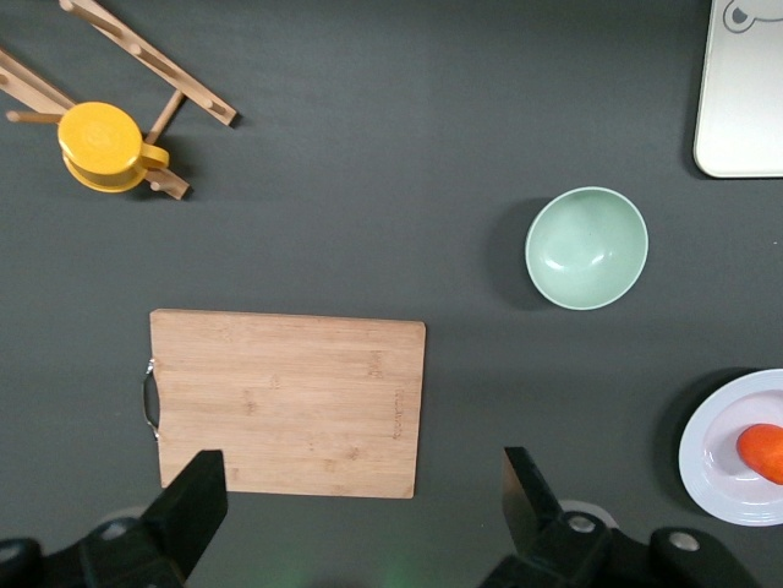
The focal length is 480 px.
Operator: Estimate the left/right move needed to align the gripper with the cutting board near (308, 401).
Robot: 9.8 cm left
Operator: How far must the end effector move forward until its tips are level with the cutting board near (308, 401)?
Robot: 42.2 cm
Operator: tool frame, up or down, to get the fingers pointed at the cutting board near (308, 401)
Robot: down
